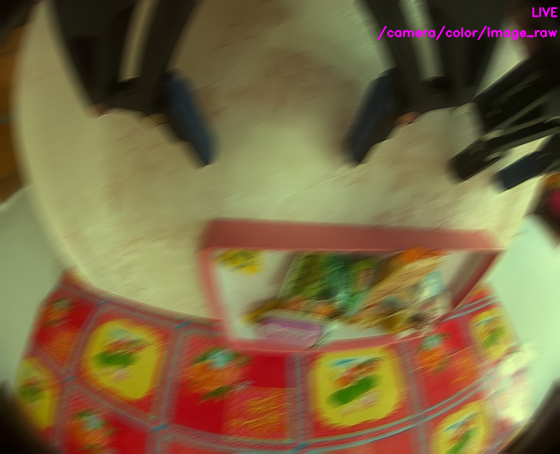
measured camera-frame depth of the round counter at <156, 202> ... 5.5 in
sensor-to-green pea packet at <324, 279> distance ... 5.5 in
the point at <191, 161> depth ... 4.9 in
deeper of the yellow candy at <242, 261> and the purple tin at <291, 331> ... The purple tin
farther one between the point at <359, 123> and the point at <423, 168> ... The point at <423, 168>
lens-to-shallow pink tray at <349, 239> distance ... 5.2 in
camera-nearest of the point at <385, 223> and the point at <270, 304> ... The point at <385, 223>
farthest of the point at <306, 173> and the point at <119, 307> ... The point at <119, 307>
